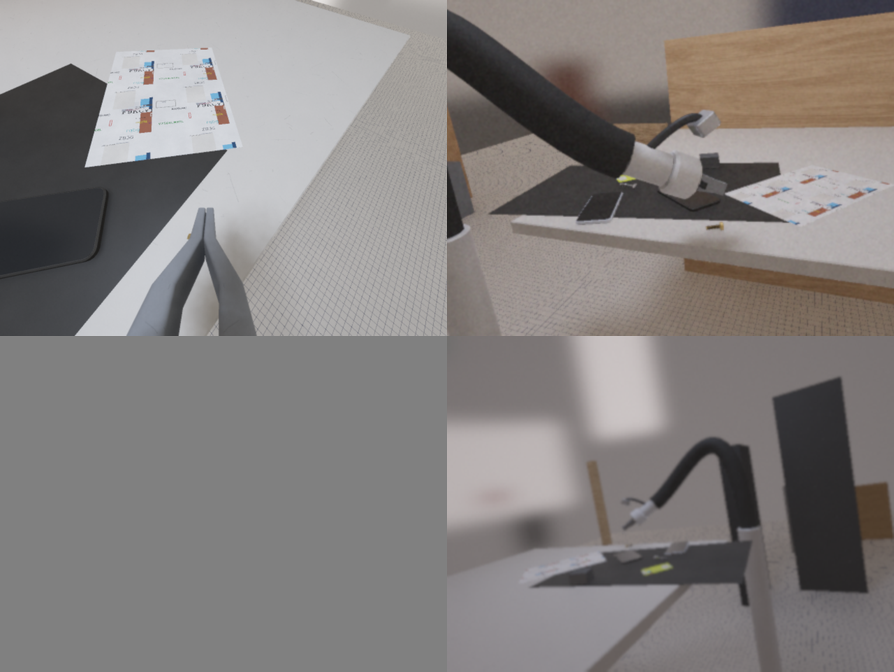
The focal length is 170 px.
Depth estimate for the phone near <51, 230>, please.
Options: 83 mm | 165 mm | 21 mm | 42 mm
165 mm
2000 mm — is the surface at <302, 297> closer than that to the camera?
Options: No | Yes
Yes
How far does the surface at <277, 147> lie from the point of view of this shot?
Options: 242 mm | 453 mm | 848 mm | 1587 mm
242 mm
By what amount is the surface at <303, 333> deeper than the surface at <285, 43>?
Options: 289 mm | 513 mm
289 mm
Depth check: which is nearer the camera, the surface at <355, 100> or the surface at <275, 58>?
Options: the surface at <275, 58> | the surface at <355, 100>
the surface at <355, 100>
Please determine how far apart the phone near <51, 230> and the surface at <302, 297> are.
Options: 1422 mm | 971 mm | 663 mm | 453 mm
971 mm
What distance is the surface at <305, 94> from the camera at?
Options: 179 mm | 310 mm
310 mm
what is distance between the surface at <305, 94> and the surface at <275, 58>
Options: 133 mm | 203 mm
133 mm
